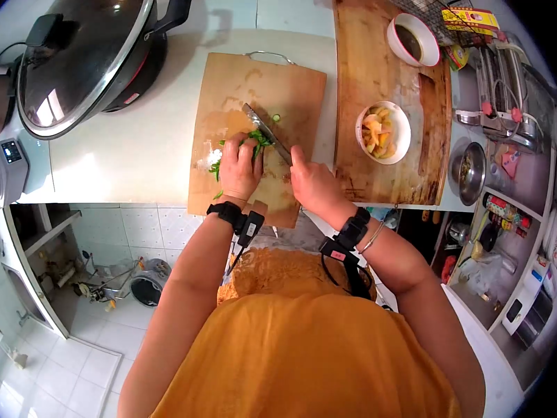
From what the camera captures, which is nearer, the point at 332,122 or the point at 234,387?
the point at 234,387

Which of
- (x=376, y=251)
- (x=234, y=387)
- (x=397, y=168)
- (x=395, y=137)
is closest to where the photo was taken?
(x=234, y=387)

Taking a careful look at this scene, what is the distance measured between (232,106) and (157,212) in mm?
1053

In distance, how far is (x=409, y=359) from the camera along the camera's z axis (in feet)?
0.492

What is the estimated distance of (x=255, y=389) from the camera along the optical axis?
0.438ft

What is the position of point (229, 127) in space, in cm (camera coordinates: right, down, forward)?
(-9.5, -16.2, 39.6)

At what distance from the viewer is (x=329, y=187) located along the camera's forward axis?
331 millimetres

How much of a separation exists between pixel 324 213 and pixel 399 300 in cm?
19.8

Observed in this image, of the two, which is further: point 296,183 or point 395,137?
point 395,137

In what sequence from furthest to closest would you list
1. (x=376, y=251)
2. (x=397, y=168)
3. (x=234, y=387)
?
(x=397, y=168)
(x=376, y=251)
(x=234, y=387)

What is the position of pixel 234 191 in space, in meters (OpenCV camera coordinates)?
(-0.082, -0.033, 0.396)

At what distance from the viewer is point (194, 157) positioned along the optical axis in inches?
16.07

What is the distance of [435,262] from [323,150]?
766mm

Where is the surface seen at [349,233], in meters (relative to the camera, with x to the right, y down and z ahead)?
(0.113, 0.038, 0.321)

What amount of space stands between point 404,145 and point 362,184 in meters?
0.138

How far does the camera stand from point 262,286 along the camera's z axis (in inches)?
14.50

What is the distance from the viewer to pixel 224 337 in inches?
7.47

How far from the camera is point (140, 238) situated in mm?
1227

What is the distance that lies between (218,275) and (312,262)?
7.28 inches

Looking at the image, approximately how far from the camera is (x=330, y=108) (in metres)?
0.419

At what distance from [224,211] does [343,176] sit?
0.888 ft

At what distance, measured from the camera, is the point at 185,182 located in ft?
1.399

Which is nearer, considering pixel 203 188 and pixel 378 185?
pixel 203 188
